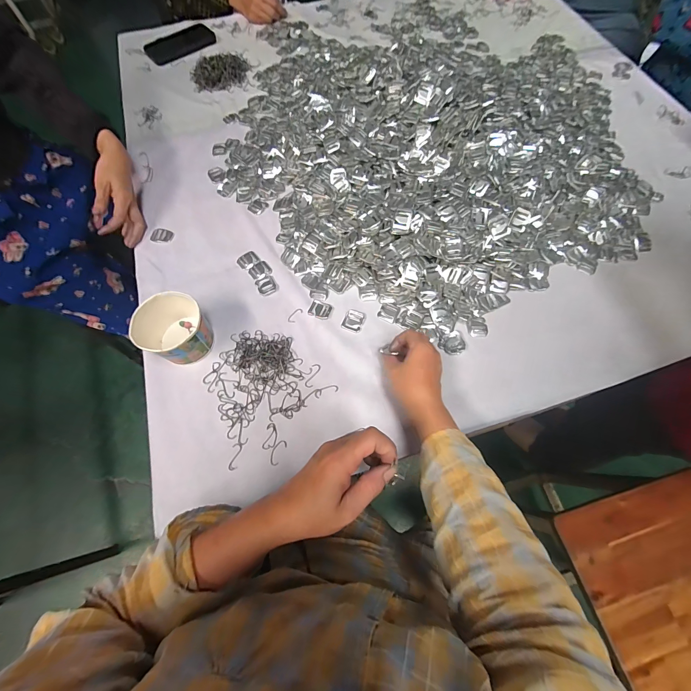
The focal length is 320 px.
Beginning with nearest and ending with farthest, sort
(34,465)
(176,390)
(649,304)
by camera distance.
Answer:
(176,390) → (649,304) → (34,465)

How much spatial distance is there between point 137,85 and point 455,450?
3.368ft

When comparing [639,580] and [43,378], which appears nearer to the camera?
[639,580]

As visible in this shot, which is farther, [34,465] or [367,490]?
[34,465]

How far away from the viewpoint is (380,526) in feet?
1.806

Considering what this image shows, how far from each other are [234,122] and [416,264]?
542mm

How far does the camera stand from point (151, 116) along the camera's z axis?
70.9 centimetres

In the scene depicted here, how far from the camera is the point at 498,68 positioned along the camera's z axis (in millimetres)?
751

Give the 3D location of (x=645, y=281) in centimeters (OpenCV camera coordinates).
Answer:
(51.7, -11.0, 54.4)

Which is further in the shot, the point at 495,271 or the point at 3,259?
the point at 3,259

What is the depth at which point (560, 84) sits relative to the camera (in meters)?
0.725

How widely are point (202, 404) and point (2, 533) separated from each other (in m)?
1.351

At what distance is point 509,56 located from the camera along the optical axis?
788mm

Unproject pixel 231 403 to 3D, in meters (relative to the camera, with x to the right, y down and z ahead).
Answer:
(-0.167, 0.085, 0.465)

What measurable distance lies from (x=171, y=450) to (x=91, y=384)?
116.3cm

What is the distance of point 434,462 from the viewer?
344 mm

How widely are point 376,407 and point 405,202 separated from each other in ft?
1.118

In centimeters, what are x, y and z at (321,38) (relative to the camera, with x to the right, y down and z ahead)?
(-6.1, -79.0, 81.4)

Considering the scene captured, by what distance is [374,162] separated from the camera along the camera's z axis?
597 mm

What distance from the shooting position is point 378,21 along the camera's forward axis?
0.849 metres

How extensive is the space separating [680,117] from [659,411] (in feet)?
2.141

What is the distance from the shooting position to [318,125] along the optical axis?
62.1cm

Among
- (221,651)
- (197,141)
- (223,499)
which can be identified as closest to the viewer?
(221,651)
